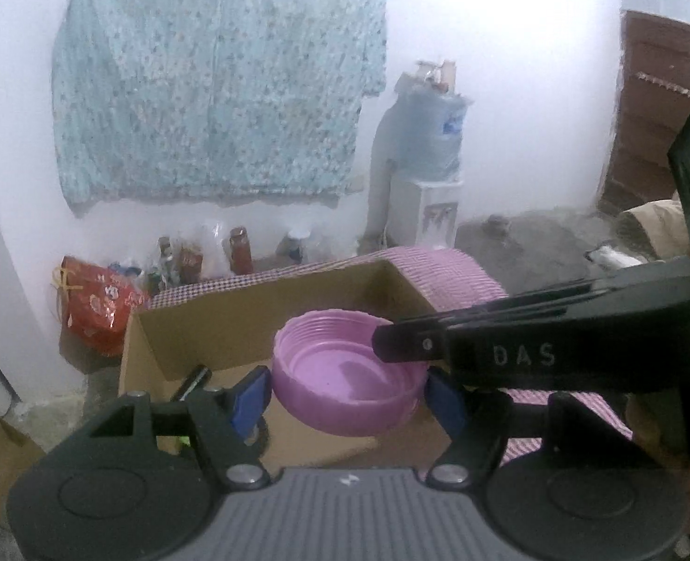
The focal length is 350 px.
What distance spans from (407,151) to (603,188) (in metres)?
2.11

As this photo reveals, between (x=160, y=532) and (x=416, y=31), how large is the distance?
65.75 inches

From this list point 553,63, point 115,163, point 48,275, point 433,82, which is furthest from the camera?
point 553,63

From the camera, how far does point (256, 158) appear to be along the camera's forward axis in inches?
51.45

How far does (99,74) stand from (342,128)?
1025 mm

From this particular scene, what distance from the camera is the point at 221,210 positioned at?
53.88 inches

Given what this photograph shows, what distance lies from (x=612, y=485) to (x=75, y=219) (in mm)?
1561

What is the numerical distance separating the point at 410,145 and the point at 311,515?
1.51 m

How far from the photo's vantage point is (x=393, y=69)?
4.220 feet

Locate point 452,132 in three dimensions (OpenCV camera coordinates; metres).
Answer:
(0.439, -0.608, 1.297)

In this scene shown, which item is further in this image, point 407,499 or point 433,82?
point 433,82

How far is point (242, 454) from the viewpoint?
0.07 meters

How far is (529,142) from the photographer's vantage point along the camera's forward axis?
1.76 metres

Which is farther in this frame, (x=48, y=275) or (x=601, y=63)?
(x=601, y=63)

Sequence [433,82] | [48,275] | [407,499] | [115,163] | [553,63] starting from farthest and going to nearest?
1. [553,63]
2. [433,82]
3. [115,163]
4. [48,275]
5. [407,499]

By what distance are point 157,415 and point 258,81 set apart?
1354 millimetres

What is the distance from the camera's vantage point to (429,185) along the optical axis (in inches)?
55.00

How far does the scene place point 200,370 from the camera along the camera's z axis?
37.9 cm

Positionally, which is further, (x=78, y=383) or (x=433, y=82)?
(x=433, y=82)

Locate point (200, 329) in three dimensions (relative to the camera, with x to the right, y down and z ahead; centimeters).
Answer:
(-16.7, 5.5, 37.6)

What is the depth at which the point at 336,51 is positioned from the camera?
1.18m

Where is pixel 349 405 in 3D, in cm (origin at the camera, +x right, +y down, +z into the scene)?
(0.2, 4.4, 11.9)

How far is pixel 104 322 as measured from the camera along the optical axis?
79.8cm
